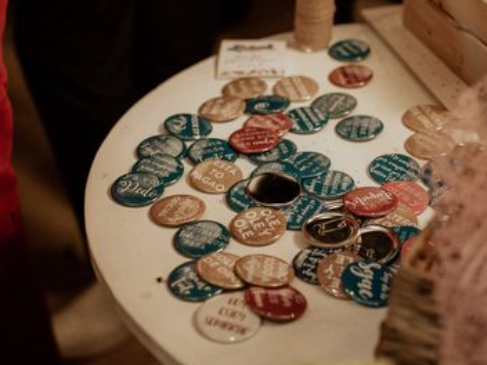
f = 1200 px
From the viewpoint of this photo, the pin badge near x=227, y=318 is 98.5 centimeters away.
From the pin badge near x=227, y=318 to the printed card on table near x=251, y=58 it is 41.3 centimeters.
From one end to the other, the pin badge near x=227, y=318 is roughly 5.6 centimeters.
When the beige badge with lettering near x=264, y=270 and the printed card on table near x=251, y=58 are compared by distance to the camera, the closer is the beige badge with lettering.
